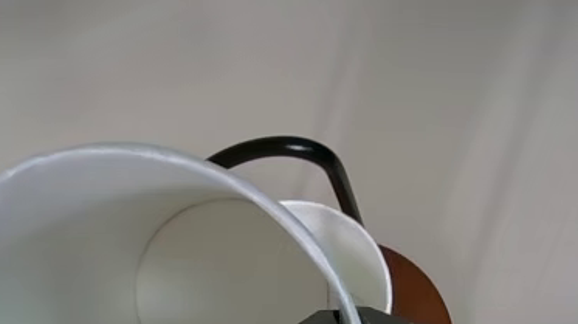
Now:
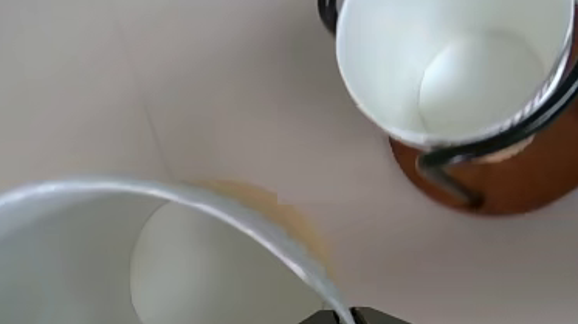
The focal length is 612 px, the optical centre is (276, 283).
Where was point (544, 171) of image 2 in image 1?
out of view
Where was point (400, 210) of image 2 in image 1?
out of view
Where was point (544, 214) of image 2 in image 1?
out of view
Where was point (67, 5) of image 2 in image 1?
out of view
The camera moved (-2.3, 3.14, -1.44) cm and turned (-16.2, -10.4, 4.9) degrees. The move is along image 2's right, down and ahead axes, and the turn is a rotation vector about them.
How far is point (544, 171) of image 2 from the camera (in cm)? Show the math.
In image 1: out of view, so can't triangulate
Depth ≈ 28.1 cm
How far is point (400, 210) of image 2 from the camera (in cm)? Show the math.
In image 1: out of view, so can't triangulate
Depth ≈ 32.0 cm
